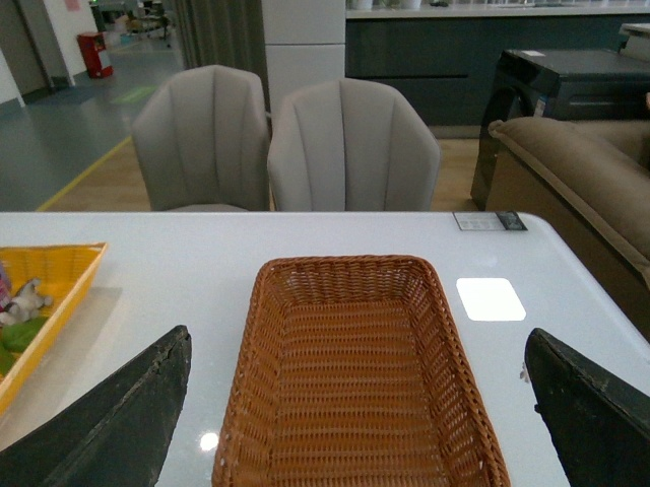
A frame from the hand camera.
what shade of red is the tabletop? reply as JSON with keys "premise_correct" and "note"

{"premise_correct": false, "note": "The tabletop is white, not red."}

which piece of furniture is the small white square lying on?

the table

What is the forward (approach-axis) distance from the jaw tips to the basket seen at x=355, y=374? Report lengths in meters. Reply in plain English.

Estimated 0.267 m.

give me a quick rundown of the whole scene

A white table holds an empty brown woven basket in the middle, with a yellow bin of colorful items at the left edge and a small white square to the right. Two light grey padded chairs sit behind the table, and a brown couch-like seat is on the right. Further back there's a dark counter or cabinet area and an open floor, with dark gripper fingers in the foreground on both sides.

